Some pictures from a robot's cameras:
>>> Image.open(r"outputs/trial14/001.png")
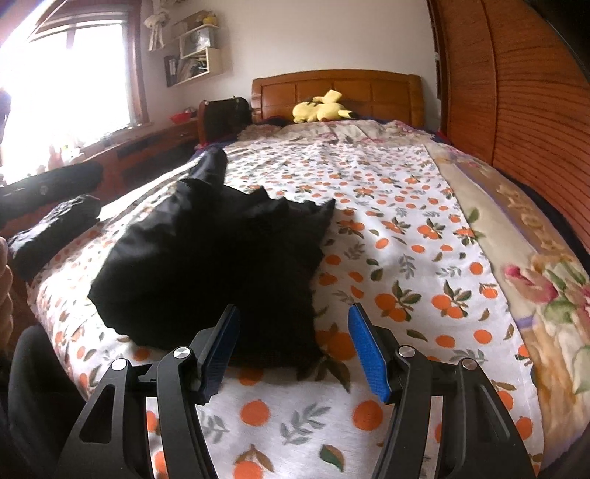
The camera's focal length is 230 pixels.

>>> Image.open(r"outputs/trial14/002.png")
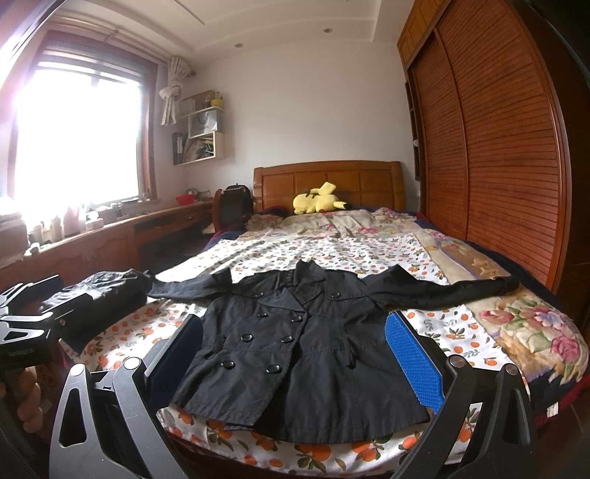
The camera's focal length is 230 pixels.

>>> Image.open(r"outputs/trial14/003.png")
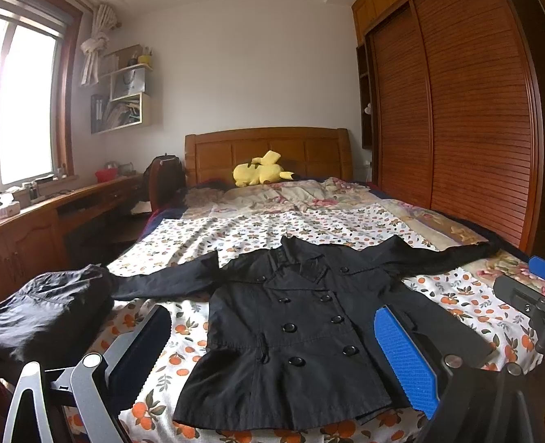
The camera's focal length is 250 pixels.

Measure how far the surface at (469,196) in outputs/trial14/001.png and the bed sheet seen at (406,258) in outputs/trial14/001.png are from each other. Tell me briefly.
10.6 in or so.
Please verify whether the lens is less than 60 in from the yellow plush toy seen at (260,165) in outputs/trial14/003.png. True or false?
false
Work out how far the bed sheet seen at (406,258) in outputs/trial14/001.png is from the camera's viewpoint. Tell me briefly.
About 10.9 in.
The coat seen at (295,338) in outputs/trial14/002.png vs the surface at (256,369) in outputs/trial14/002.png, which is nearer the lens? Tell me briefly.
Going with the surface at (256,369) in outputs/trial14/002.png.
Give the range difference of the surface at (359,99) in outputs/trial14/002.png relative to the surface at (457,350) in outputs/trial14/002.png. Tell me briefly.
Around 60.1 in deeper.
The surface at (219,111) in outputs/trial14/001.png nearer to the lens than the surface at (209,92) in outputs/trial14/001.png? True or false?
true
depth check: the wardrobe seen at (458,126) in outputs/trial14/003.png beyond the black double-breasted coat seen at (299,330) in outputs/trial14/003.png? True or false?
true
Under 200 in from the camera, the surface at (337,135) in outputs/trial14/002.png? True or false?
true
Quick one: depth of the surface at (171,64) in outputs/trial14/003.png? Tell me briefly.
74.7 in, roughly.
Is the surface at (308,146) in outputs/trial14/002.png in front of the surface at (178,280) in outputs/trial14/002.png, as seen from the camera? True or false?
false
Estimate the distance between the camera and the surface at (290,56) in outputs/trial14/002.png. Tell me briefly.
Somewhere near 71.4 in.
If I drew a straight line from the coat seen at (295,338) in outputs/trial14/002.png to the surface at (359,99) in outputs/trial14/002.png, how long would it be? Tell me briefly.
91.1 in
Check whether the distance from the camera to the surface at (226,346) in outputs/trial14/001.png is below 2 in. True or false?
false
